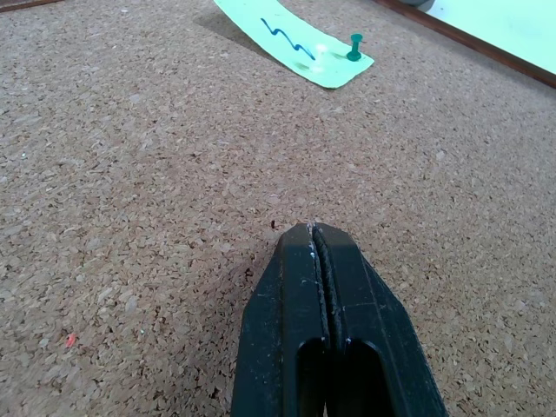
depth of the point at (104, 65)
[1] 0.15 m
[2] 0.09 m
1

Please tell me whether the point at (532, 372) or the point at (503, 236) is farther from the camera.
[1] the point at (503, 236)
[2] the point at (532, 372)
1

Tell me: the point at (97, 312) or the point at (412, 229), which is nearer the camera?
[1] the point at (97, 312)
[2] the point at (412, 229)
1

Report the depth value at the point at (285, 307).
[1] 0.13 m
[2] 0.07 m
2

